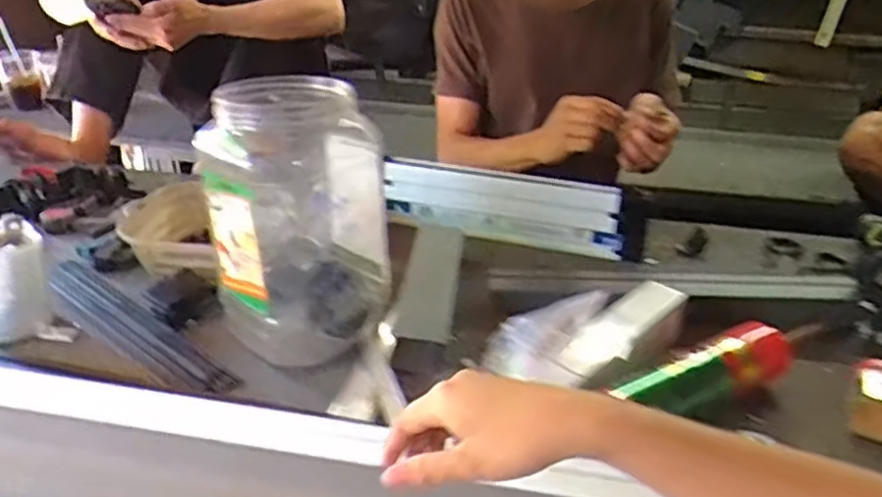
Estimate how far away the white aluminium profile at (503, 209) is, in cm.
104.8
